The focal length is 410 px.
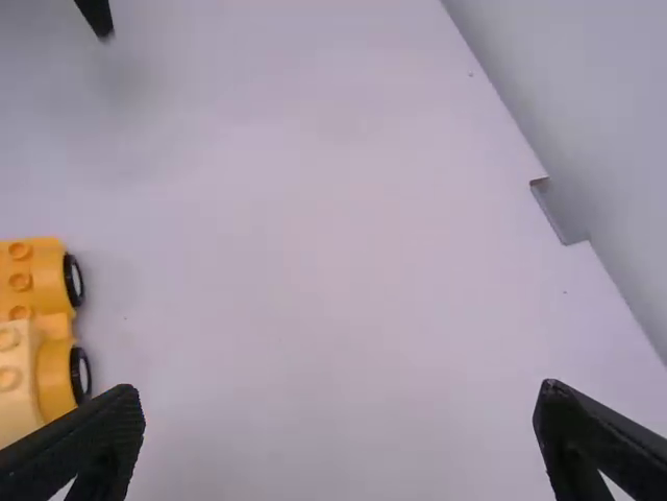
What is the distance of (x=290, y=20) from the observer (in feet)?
1.167

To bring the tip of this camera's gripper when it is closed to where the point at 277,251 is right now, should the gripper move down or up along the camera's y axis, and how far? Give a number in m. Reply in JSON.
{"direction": "up", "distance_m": 0.038}

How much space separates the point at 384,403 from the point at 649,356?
0.236 meters

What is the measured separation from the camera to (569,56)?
0.360 meters

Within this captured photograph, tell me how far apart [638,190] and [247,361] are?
334 mm

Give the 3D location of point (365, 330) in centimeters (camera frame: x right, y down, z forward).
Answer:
(1.9, 4.7, 25.7)

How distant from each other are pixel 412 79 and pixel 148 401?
0.332 metres

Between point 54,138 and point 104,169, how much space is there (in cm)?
3.6

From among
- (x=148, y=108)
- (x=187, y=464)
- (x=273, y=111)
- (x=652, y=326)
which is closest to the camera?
(x=187, y=464)

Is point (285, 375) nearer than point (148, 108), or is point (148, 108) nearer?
point (285, 375)

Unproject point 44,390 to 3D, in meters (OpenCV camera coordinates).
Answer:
(-0.118, 0.055, 0.165)

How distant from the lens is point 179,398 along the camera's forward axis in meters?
0.210

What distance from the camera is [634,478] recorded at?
0.211 feet

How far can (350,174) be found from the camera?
0.305 meters

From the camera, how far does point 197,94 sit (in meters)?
0.293

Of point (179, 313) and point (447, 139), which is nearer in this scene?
point (179, 313)

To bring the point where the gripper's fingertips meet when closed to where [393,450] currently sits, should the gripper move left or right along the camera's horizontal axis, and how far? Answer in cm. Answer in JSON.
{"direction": "right", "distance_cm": 3.3}

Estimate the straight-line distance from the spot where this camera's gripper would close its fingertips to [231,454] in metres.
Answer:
0.141

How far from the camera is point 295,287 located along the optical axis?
0.836 feet

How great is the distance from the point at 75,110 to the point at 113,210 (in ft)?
0.254

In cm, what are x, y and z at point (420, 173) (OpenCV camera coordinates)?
(6.8, -6.5, 32.7)

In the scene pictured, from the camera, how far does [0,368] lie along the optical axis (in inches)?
6.28

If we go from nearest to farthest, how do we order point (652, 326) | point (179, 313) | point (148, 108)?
point (179, 313)
point (148, 108)
point (652, 326)

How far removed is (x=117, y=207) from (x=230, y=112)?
10.7 centimetres

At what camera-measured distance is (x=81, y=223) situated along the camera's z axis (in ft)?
0.761

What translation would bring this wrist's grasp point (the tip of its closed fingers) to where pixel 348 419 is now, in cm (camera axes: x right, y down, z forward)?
(0.7, 5.8, 13.7)

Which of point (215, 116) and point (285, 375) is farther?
point (215, 116)
